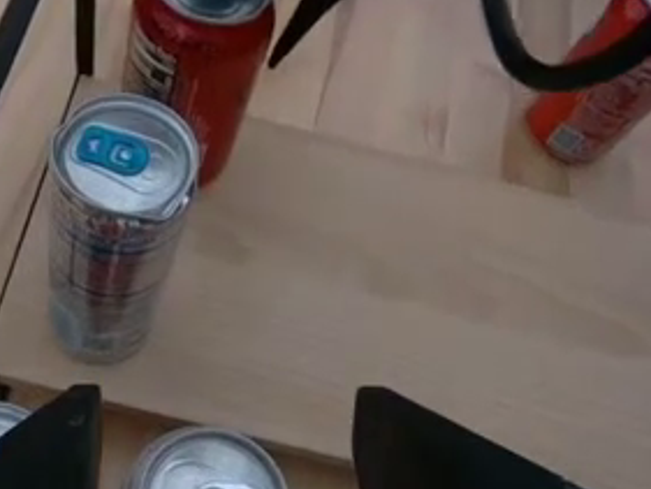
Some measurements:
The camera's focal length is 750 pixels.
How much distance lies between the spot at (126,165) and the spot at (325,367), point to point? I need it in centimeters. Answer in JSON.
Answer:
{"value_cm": 17.7}
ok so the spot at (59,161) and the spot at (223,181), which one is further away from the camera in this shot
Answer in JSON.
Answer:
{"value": "spot at (223,181)"}
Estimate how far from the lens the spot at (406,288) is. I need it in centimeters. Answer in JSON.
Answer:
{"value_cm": 43.2}
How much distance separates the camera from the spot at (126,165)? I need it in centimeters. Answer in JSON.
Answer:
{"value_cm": 25.4}
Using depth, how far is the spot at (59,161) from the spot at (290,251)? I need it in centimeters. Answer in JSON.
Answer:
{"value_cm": 18.9}
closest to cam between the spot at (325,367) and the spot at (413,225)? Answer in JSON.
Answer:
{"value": "spot at (325,367)"}
